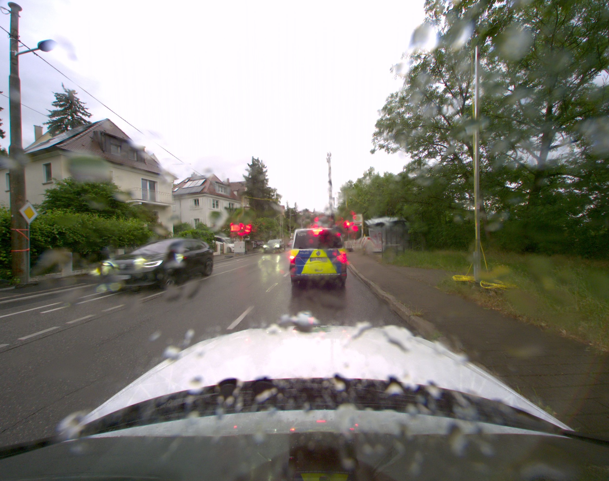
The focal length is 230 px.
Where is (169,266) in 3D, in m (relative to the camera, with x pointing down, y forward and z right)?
(0.89, 7.43, -4.55)

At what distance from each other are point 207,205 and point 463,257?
33.3 metres

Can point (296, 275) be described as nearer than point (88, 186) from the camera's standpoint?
Yes

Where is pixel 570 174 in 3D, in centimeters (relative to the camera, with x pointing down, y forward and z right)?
(-328, 1169, 1341)

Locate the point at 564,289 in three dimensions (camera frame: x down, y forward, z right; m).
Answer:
(0.93, 4.31, 4.82)

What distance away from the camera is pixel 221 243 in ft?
89.0

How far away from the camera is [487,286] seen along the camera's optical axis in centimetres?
434

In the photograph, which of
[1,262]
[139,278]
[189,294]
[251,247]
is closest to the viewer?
[189,294]

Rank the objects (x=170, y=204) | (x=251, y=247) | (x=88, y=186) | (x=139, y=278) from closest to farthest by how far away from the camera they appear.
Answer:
1. (x=139, y=278)
2. (x=88, y=186)
3. (x=170, y=204)
4. (x=251, y=247)

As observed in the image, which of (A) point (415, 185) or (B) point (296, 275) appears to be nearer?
(B) point (296, 275)

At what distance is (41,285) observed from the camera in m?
7.79

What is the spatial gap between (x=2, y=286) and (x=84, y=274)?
3.09 metres

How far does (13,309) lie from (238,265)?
909 centimetres

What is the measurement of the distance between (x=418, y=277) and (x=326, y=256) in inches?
140

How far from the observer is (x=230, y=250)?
26.8 m

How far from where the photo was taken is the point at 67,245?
9.76 m

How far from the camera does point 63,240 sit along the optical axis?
9.27 meters

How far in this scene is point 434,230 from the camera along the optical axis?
17.5m

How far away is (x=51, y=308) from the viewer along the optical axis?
5.30m

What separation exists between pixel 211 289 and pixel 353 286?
4466 mm

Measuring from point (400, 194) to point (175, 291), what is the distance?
13.0 m

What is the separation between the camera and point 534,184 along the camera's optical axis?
11.8 metres

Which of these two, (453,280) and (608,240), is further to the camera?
(608,240)
